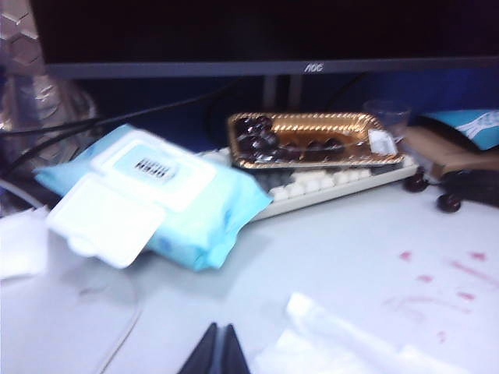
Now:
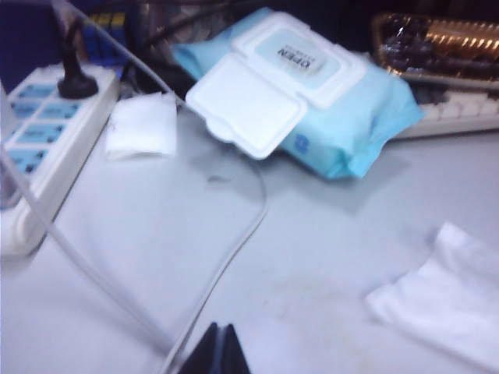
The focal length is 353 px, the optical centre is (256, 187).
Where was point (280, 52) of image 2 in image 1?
[137, 166]
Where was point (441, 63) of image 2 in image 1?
[284, 152]
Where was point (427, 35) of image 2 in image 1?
[271, 130]
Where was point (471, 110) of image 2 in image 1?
[313, 186]
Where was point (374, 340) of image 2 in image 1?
out of view
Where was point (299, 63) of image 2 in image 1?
[154, 174]
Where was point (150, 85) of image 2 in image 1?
[21, 202]
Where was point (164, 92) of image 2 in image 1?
[34, 208]
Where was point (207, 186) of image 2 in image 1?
[78, 300]
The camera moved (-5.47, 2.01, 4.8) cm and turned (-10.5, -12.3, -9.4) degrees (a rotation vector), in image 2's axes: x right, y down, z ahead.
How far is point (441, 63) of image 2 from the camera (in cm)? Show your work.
Match in image 1: (284, 152)
Lens distortion: small
Corrected for the turn = (284, 152) rotated by (10.5, 12.3, 9.4) degrees = (377, 94)
Disparity in x = 377 − 441 = -64 px
Pixels from centre = 377 − 256 = 121 px
Depth = (focal length × move right − pixels from centre × move ahead) ÷ disparity = (353 × (-5.47) − 121 × 4.8) ÷ (-64) = (-1930.91 − 580.8) ÷ (-64) = -2511.71 ÷ (-64) = 39.2 cm
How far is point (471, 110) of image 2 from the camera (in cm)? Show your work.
Match in image 1: (313, 186)
Lens distortion: small
Corrected for the turn = (313, 186) rotated by (10.5, 12.3, 9.4) degrees = (401, 135)
Disparity in x = 401 − 471 = -70 px
Pixels from centre = 401 − 256 = 145 px
Depth = (focal length × move right − pixels from centre × move ahead) ÷ disparity = (353 × (-5.47) − 145 × 4.8) ÷ (-70) = (-1930.91 − 696) ÷ (-70) = -2626.91 ÷ (-70) = 37.5 cm
